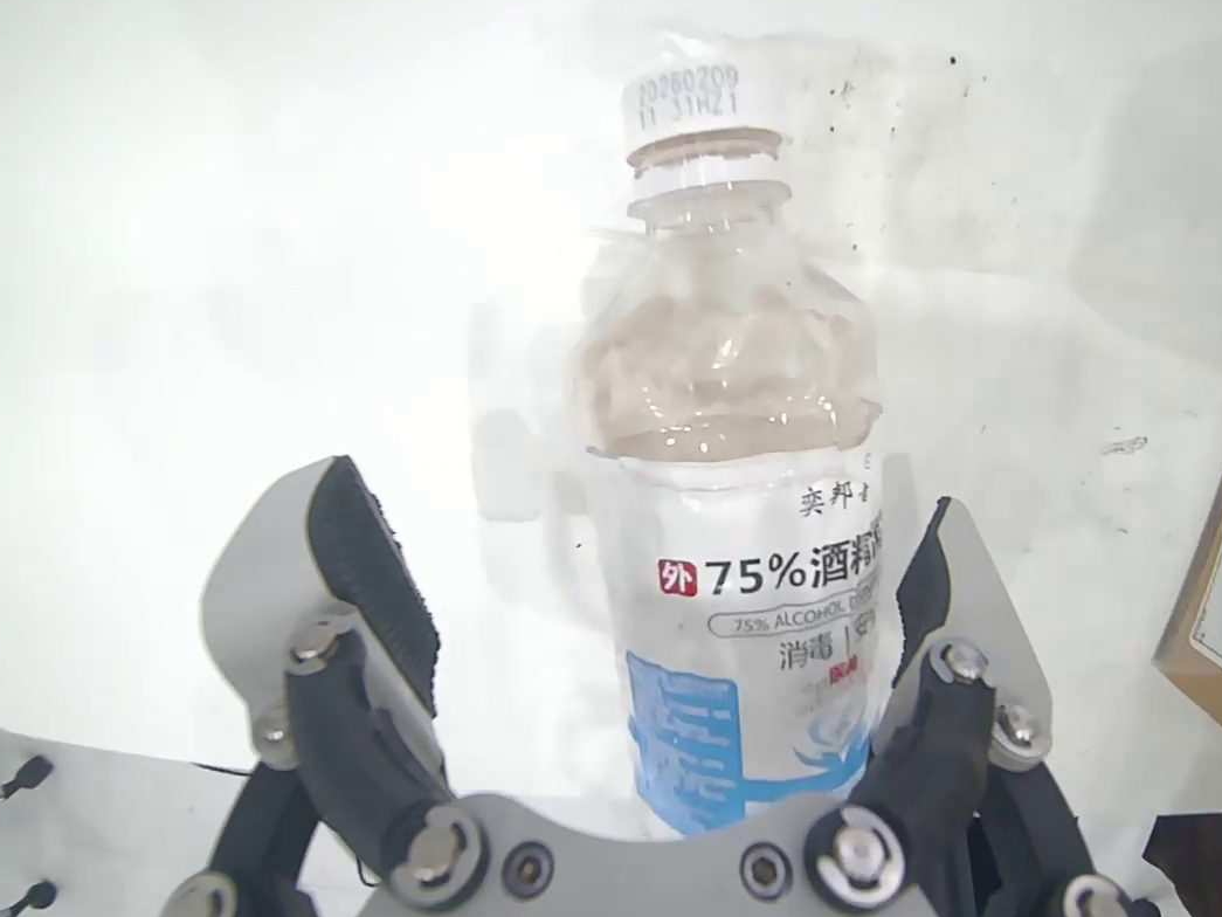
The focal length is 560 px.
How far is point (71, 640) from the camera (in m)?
0.185
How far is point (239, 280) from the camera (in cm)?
14.3
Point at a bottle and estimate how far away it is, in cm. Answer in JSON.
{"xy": [727, 392], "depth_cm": 9.5}
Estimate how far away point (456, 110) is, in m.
0.129
